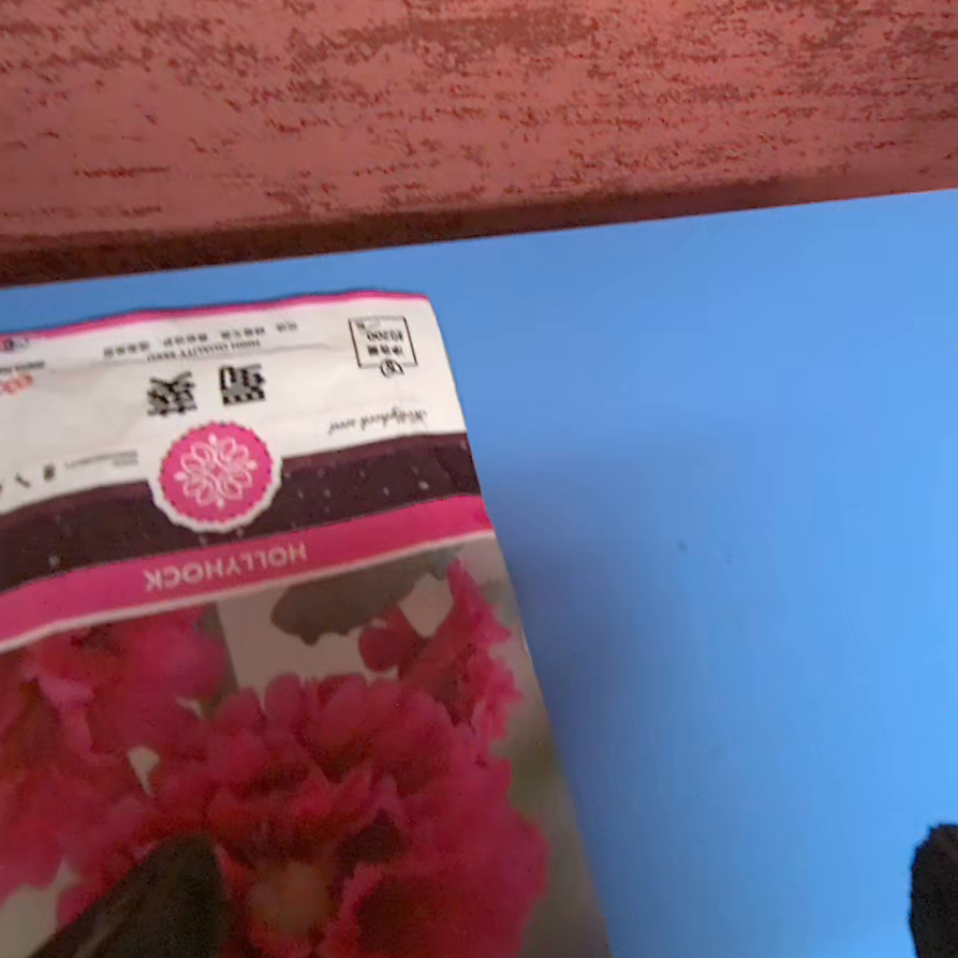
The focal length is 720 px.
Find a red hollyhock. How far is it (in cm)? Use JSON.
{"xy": [9, 736], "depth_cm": 12.5}
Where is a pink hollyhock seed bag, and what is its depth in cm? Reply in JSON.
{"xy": [209, 624], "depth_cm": 14.2}
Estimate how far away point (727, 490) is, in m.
0.181
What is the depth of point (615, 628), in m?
0.159
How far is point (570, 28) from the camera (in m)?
0.310
